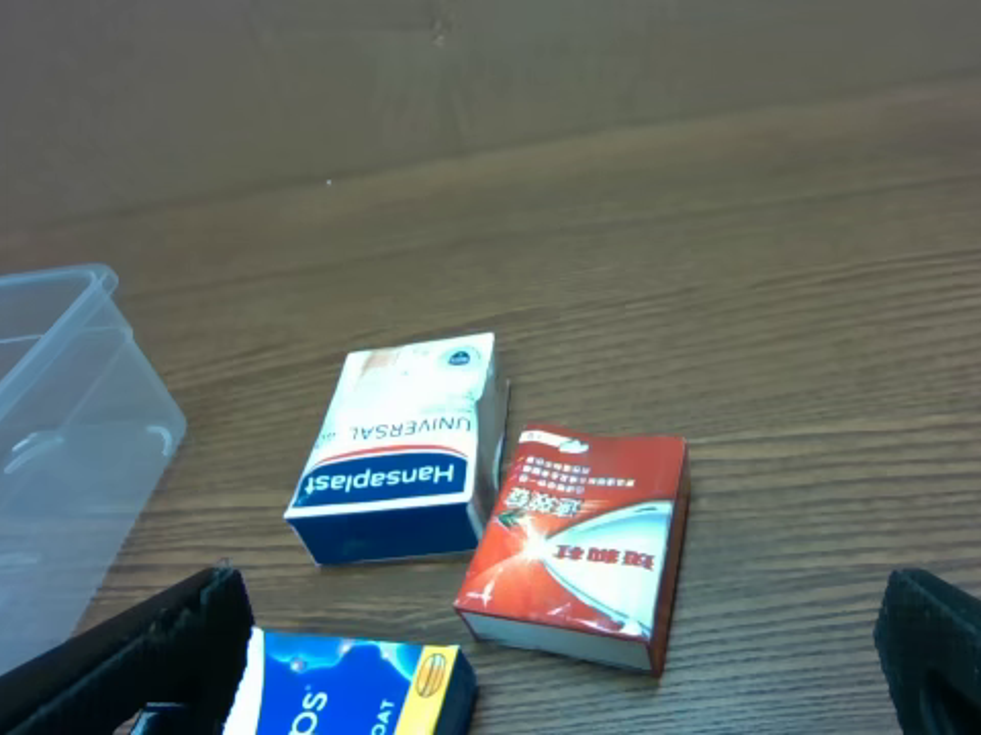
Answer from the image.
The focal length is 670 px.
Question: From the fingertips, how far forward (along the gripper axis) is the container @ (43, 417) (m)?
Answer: Around 0.165 m.

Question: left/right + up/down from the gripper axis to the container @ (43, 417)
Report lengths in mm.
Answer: Left 213 mm, down 62 mm.

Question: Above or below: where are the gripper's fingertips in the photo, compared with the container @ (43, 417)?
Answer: Below.

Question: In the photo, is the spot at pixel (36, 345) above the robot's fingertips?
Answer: Yes.

